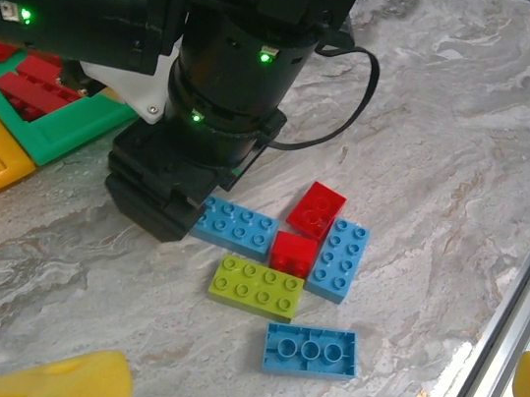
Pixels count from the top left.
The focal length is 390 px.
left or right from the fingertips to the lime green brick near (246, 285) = left
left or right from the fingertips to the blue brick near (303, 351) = left
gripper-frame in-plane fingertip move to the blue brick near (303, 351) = 1.1 cm to the left / 12.0 cm down
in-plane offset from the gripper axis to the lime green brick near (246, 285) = 5.3 cm to the left / 8.5 cm down
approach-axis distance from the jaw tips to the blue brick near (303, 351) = 13.6 cm
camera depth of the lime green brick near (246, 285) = 27.9 cm
